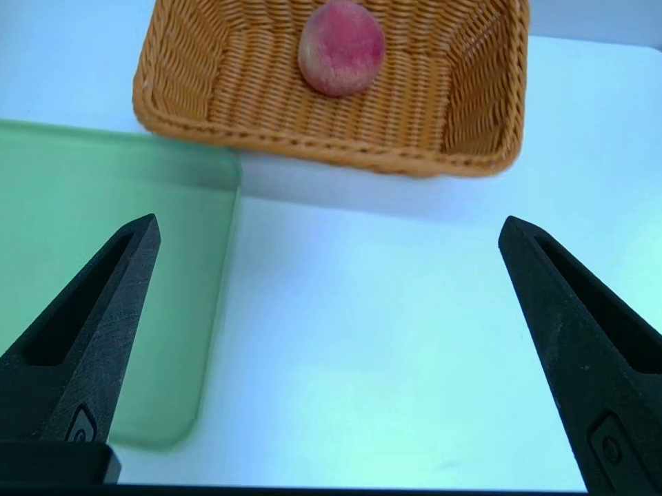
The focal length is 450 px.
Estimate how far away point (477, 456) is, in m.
0.349
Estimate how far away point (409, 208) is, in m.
0.407
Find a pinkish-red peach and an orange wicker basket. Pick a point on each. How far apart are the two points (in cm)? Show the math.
Pinkish-red peach: at (342, 47), depth ≈ 37.4 cm
Orange wicker basket: at (222, 94), depth ≈ 43.0 cm
Difference across the image ≈ 11.1 cm
Depth difference = 43.0 - 37.4 = 5.6 cm
Total distance = √(difference across the image² + depth difference²) = √(11.1² + 5.6²) = 12.4 cm
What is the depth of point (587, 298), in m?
0.090
